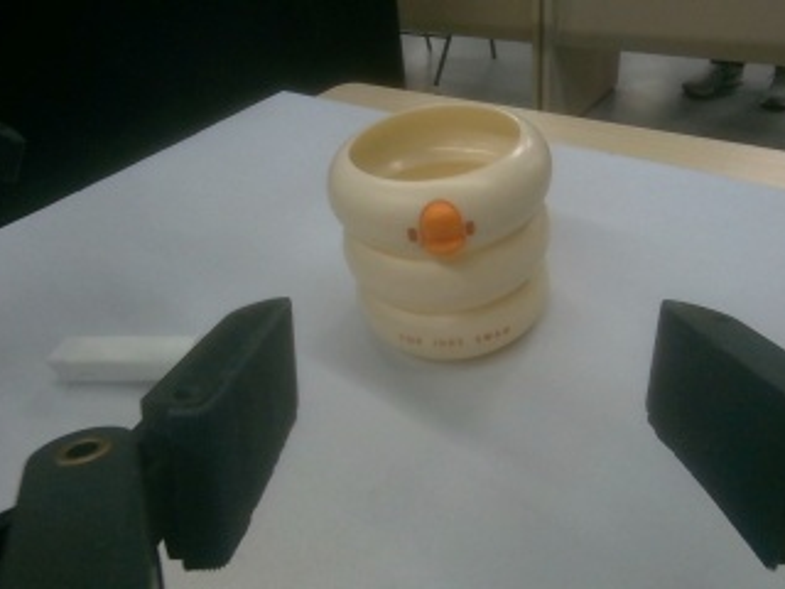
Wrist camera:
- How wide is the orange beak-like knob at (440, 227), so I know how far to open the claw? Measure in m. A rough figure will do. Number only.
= 0.02
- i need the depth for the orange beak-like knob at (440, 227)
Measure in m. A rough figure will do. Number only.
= 0.21
